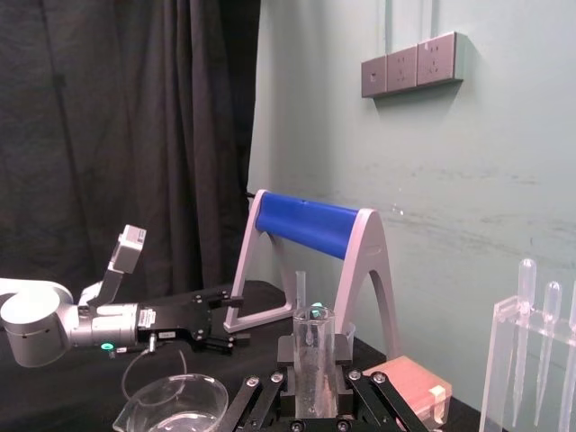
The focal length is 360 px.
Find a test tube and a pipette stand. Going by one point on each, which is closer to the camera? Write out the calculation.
Test tube: at (315, 362), depth ≈ 14.7 cm
Pipette stand: at (497, 400), depth ≈ 40.2 cm
Depths: 14.7 < 40.2
Closer: test tube
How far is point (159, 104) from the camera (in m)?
1.134
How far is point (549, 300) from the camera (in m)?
0.347
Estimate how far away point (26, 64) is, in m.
1.045
